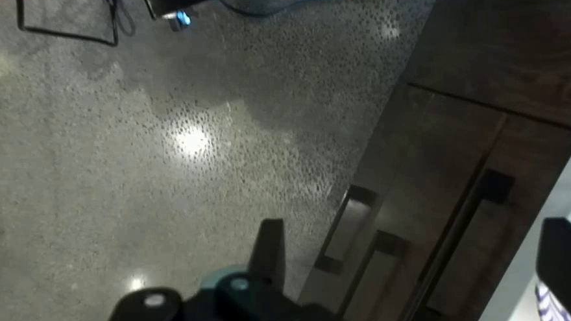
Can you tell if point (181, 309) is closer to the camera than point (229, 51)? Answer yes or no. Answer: yes
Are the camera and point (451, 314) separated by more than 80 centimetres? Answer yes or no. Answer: no
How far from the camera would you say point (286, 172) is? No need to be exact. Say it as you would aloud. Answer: one hundred twenty-eight centimetres
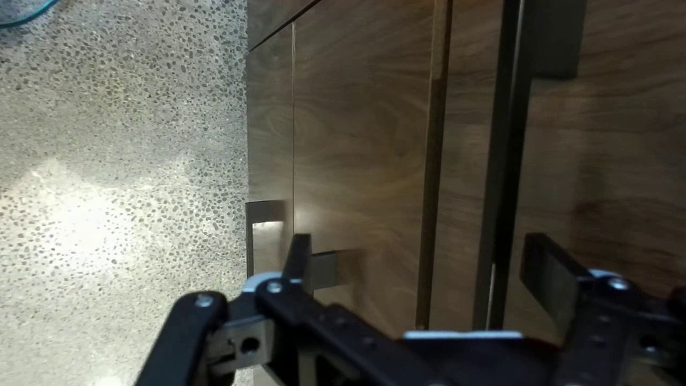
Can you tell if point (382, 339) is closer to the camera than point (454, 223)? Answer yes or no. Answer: yes
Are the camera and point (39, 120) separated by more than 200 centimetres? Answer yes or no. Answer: no
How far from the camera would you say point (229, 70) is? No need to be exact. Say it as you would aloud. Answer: seventy-nine centimetres
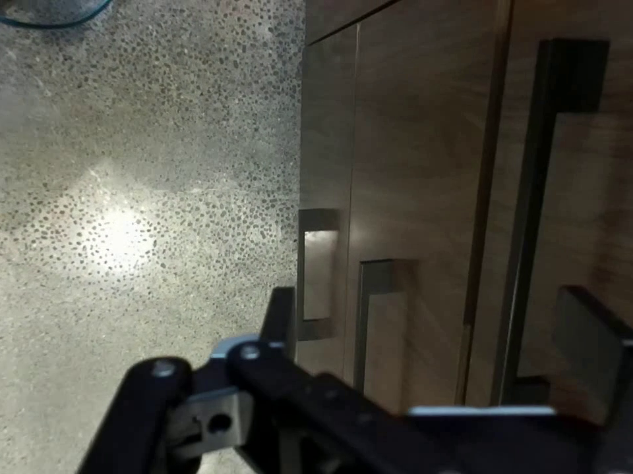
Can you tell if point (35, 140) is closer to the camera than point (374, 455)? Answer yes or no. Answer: no
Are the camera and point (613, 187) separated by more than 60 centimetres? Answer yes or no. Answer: no
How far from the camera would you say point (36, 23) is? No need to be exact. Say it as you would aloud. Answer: eighty centimetres
